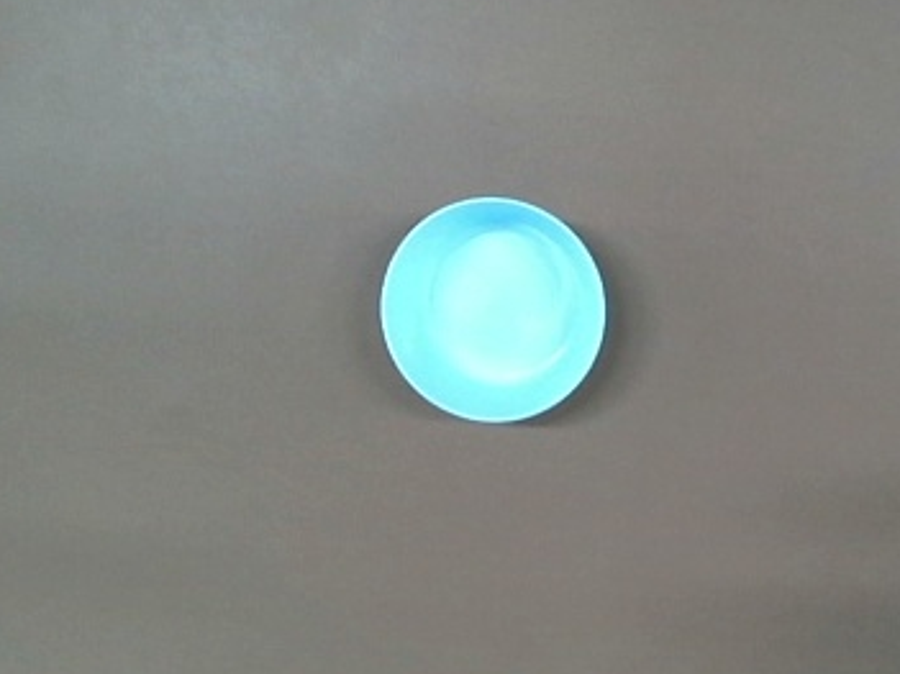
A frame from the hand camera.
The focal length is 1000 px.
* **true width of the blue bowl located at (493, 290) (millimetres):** 123
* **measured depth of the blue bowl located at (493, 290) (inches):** 22
